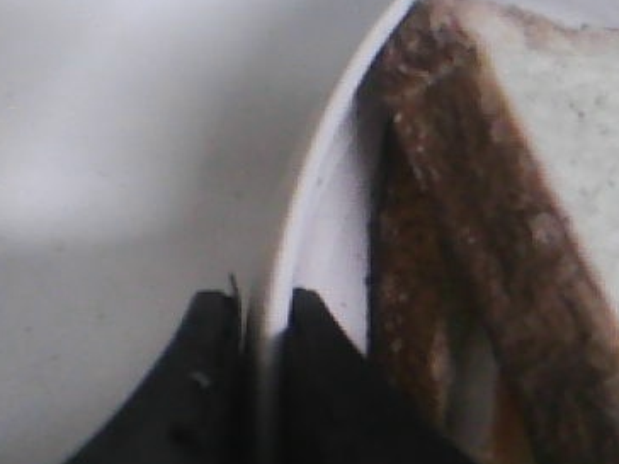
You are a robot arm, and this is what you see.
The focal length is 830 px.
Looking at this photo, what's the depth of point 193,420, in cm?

8.5

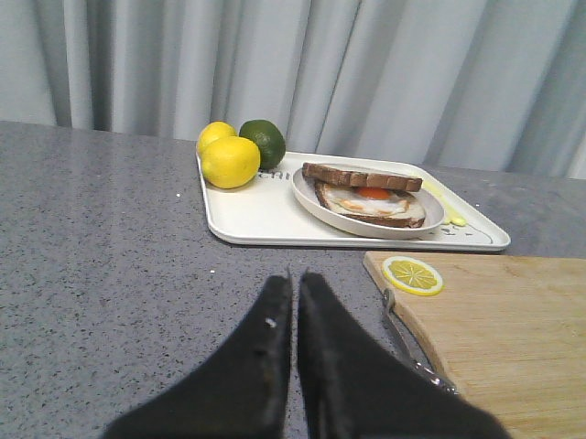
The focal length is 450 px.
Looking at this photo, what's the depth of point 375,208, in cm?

54.6

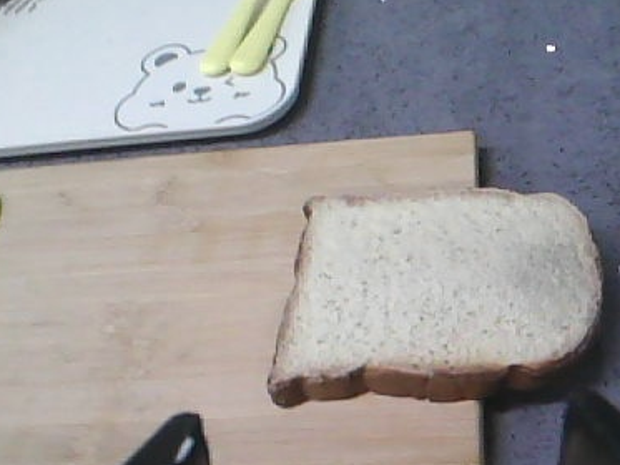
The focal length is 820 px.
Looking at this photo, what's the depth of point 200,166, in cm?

47.0

